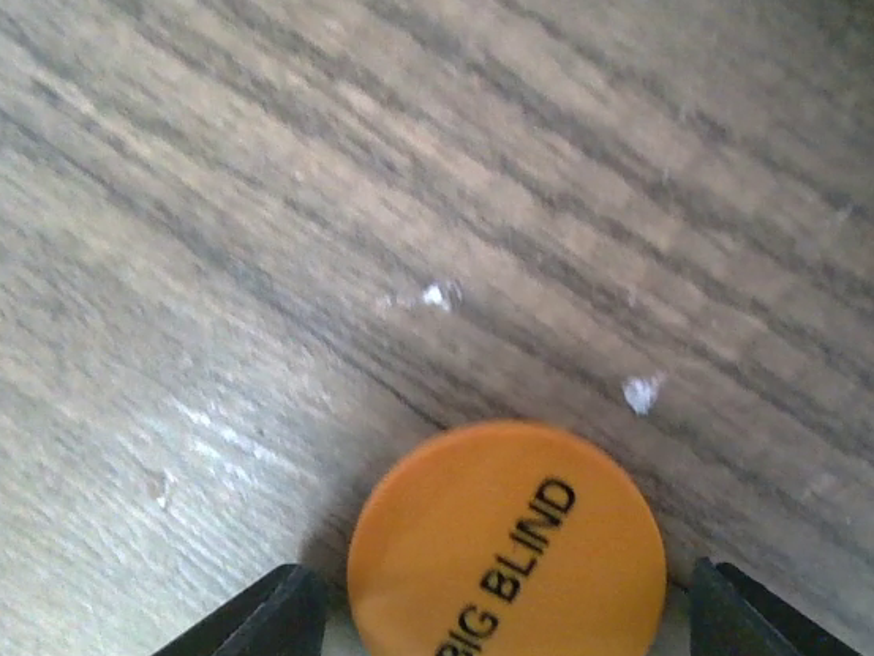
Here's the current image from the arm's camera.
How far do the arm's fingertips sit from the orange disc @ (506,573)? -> Around 0.9 cm, I'd say.
